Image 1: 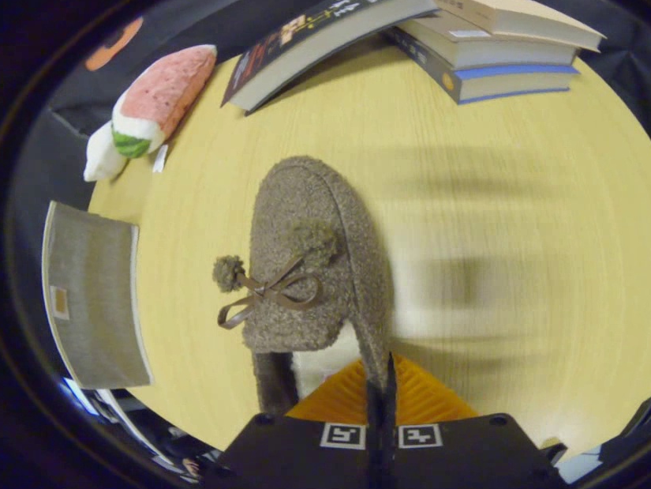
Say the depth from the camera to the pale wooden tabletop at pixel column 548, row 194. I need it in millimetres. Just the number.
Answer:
147
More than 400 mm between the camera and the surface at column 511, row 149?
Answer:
No
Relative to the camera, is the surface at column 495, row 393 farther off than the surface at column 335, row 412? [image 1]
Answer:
Yes
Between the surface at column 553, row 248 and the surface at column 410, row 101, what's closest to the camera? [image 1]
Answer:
surface at column 553, row 248
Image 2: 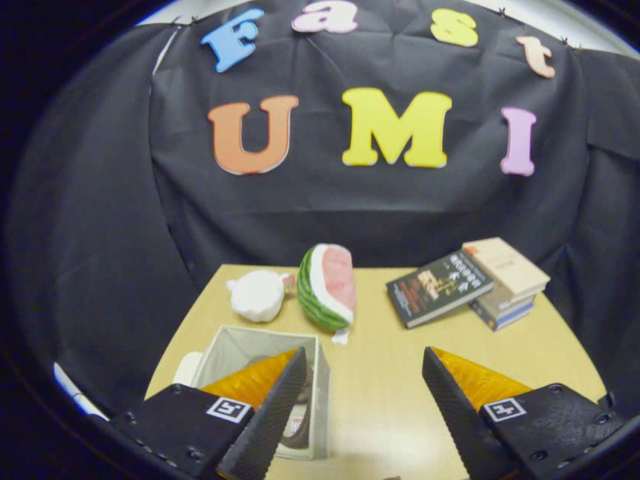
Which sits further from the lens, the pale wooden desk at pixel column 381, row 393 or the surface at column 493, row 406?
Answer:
pale wooden desk at pixel column 381, row 393
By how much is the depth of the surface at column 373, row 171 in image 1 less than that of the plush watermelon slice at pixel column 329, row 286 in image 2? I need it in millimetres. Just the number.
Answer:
366
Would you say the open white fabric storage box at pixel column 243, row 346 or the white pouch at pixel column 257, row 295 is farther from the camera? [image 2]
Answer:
white pouch
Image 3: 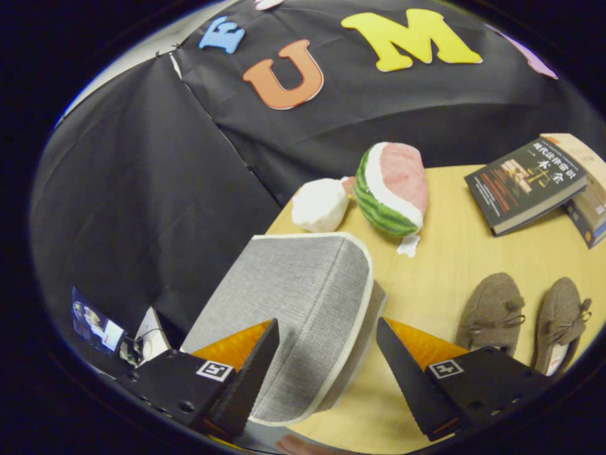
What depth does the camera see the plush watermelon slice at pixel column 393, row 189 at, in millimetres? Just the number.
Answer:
328
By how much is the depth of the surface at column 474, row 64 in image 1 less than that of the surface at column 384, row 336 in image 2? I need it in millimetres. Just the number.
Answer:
402
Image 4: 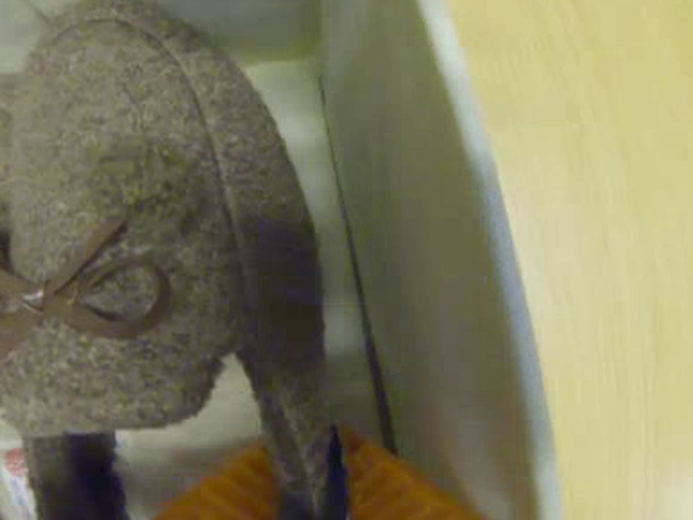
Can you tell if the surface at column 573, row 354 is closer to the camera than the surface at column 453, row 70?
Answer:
No
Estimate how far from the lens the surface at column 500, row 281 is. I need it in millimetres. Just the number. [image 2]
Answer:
474
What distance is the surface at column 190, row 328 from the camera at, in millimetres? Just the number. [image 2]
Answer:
581
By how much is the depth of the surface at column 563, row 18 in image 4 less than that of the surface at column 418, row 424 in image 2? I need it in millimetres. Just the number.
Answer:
41
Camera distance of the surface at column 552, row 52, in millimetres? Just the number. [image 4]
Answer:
258
